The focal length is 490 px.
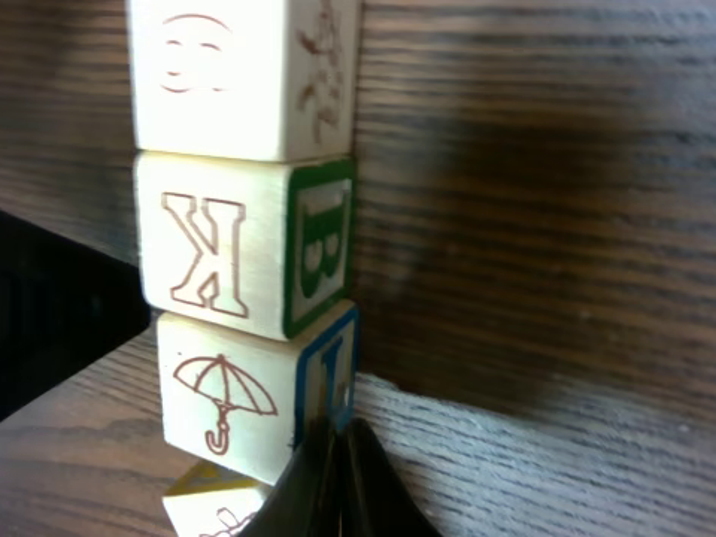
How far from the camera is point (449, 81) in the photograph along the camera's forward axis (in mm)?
89

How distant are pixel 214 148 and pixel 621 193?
6.8 centimetres

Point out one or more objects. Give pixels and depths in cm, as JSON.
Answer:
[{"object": "umbrella block", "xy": [230, 391], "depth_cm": 8.6}]

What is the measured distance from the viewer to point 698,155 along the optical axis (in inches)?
3.10

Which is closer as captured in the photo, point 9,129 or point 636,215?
point 636,215

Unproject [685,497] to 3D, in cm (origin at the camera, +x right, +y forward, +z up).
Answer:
(6.1, 9.3, -4.3)

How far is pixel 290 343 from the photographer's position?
8.3 centimetres

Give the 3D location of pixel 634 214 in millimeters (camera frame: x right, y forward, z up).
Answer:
(47, 84, 9)

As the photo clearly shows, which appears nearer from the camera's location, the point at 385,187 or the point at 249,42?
the point at 249,42

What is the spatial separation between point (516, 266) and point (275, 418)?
0.053m

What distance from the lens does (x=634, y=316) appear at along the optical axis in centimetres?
8.8

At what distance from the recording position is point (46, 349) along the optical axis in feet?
0.308

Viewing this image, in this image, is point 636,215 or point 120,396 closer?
point 636,215

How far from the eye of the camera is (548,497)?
0.338 feet

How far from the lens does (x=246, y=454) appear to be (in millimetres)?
89

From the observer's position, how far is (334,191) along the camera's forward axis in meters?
0.089

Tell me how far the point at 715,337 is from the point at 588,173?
35 millimetres
